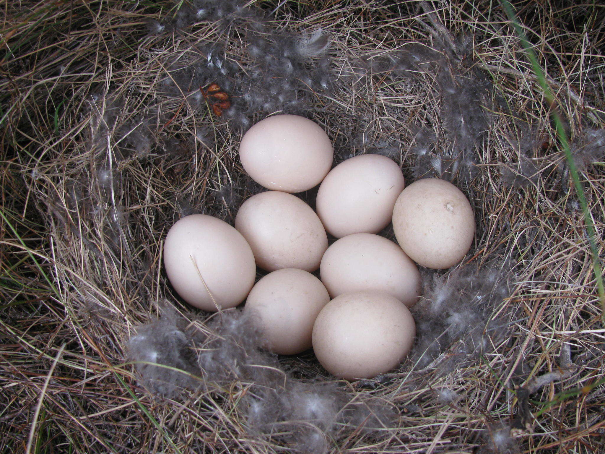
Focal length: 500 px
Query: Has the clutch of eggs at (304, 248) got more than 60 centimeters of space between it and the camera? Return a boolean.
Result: false
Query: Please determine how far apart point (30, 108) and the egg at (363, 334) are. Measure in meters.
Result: ~0.237 meters
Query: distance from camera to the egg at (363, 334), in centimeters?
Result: ~26.6 centimeters
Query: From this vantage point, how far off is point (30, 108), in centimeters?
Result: ~30.5 centimeters
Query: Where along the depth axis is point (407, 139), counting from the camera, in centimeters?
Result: ~34.7 centimeters
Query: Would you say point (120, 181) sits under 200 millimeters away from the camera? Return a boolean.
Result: false
